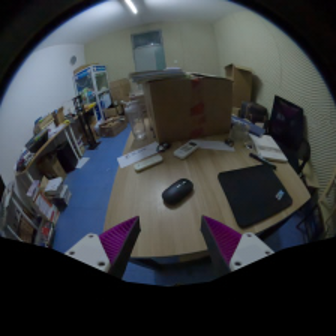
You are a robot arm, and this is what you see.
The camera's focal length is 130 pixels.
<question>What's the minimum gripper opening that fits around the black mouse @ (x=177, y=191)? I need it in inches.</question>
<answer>2.2 inches</answer>
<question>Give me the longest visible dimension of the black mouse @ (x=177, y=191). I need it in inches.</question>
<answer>4.0 inches</answer>
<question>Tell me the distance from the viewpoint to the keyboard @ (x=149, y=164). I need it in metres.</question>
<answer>0.508 metres</answer>
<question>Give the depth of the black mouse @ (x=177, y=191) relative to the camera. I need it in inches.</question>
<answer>14.4 inches</answer>
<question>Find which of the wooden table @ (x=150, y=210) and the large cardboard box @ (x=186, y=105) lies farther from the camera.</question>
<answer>the large cardboard box</answer>
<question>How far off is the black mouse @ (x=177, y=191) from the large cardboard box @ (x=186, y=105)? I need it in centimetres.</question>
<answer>37.7 centimetres</answer>
